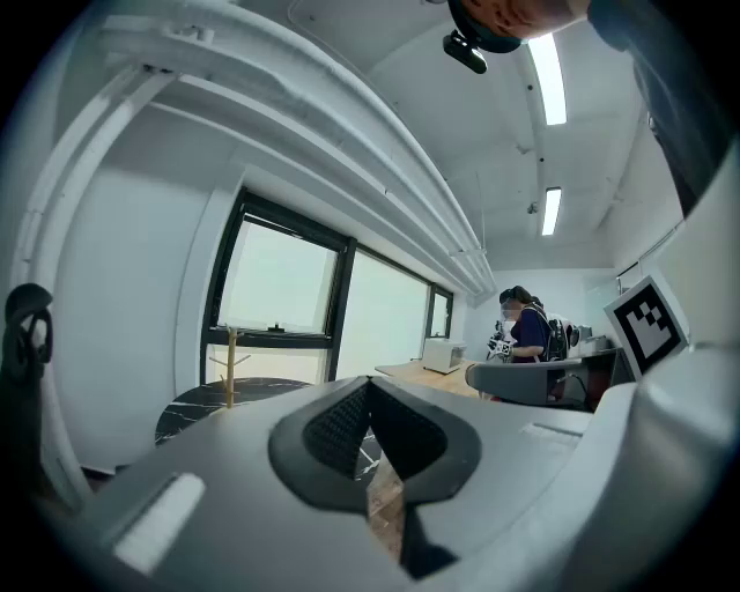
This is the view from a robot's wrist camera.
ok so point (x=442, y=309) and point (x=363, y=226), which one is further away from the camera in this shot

point (x=442, y=309)

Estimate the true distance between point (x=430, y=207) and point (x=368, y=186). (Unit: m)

0.51 m

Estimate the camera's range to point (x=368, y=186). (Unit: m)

1.15 m

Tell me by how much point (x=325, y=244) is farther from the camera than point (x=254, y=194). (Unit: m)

0.40 m

